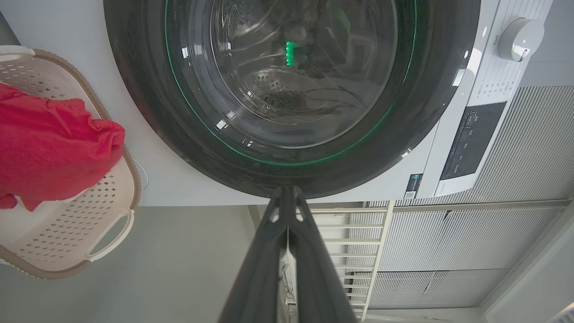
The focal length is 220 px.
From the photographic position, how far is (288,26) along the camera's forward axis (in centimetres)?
35.8

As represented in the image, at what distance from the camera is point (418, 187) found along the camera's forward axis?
0.485m

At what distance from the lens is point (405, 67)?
1.054 feet

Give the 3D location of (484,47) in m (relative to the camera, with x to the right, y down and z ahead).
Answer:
(0.328, -0.205, 0.342)

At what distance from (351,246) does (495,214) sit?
1128 mm

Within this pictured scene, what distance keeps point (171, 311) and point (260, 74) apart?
95.3 cm

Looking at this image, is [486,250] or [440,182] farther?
[486,250]

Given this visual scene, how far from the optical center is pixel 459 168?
0.465 meters

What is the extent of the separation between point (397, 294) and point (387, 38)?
249.9cm

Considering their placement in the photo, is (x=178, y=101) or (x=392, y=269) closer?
(x=178, y=101)

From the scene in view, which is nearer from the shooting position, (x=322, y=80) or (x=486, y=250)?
(x=322, y=80)

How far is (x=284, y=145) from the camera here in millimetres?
447

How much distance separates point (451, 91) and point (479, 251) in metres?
2.180

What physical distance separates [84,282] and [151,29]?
580mm

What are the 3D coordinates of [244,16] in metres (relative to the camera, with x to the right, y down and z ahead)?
(-0.069, -0.253, 0.348)

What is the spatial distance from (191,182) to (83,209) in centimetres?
22.6

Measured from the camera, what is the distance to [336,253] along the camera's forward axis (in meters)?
2.003

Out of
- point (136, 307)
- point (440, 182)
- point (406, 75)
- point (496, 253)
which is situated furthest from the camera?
point (496, 253)

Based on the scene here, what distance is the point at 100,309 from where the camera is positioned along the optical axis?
1.747 ft

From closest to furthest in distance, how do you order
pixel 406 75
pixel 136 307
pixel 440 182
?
pixel 406 75
pixel 440 182
pixel 136 307

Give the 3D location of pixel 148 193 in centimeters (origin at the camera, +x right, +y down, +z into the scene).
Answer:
(-31.9, 5.2, 49.9)

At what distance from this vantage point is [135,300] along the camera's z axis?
0.656 m

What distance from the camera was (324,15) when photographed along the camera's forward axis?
34.0cm
